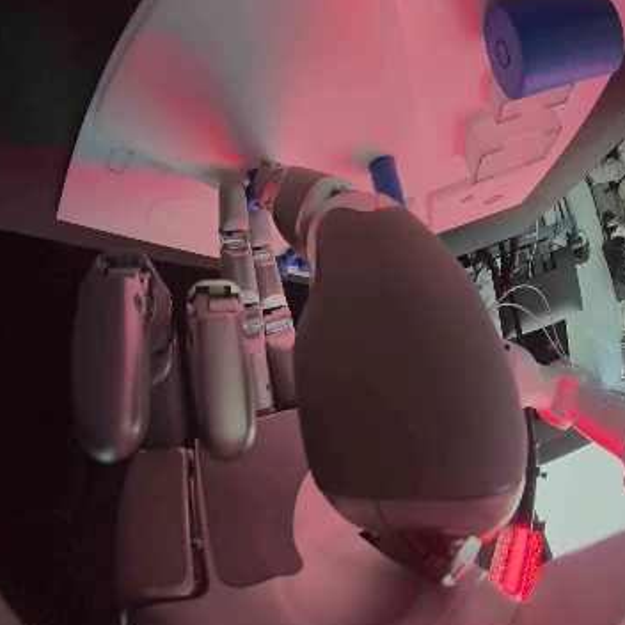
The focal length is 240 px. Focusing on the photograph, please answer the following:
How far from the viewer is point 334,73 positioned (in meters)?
0.080

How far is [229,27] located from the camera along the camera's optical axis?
5.4 cm

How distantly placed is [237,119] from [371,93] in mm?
66

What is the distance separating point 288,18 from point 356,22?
25mm

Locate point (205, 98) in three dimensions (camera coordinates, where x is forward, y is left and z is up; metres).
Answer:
(0.079, 0.047, 0.071)

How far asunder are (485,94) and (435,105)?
0.109 ft

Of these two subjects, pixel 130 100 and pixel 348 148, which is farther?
pixel 348 148

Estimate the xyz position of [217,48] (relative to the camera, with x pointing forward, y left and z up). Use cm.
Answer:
(6.0, 3.6, 7.5)

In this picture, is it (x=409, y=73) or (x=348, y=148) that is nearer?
(x=409, y=73)

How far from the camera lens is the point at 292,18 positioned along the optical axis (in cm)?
5.6

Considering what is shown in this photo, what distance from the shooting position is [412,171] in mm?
162

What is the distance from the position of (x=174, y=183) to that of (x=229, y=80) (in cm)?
7.4

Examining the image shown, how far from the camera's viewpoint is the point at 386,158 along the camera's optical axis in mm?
123

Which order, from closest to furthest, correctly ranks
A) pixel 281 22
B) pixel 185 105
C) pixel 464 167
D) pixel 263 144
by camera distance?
1. pixel 281 22
2. pixel 185 105
3. pixel 263 144
4. pixel 464 167

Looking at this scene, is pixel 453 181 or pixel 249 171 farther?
pixel 453 181

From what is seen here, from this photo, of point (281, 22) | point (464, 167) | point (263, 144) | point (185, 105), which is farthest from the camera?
point (464, 167)

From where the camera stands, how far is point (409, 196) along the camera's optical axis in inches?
7.88

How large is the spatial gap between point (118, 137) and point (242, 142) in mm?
66

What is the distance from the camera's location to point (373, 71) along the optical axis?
80 millimetres

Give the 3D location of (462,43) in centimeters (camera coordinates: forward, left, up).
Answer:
(6.4, -6.7, 9.1)

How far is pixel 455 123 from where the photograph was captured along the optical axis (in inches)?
4.47

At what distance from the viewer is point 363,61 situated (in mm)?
75
